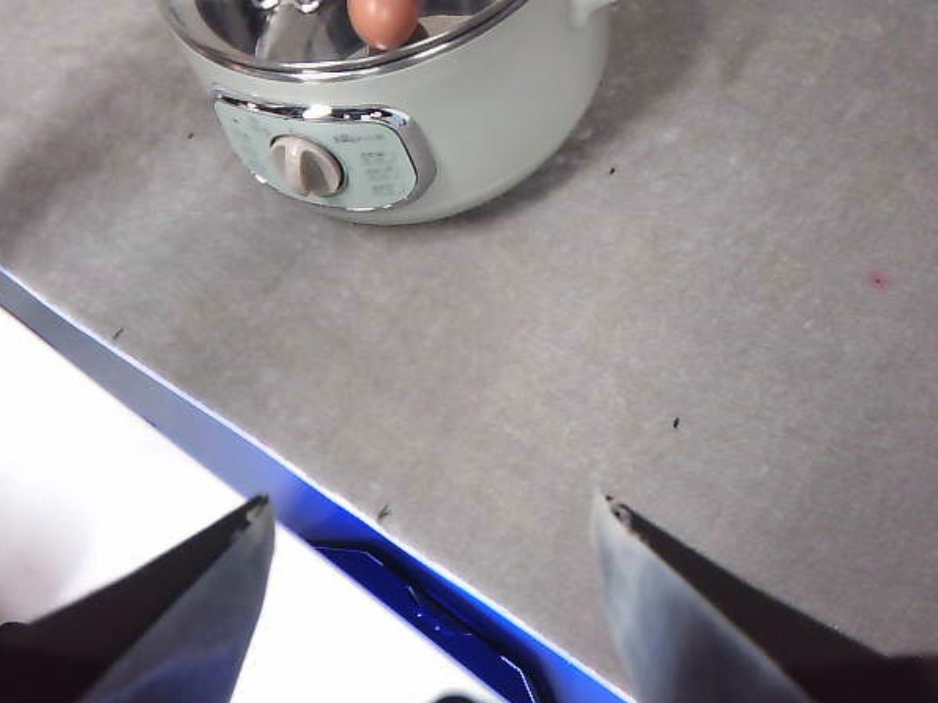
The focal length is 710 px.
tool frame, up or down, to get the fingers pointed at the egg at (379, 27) Move up.
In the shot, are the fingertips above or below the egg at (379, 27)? The fingertips appear below the egg at (379, 27) in the shot.
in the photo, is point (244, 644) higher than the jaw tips No.
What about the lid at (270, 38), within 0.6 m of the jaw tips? yes
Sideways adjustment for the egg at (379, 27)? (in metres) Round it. Around 0.04 m to the left.
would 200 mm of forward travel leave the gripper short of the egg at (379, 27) yes
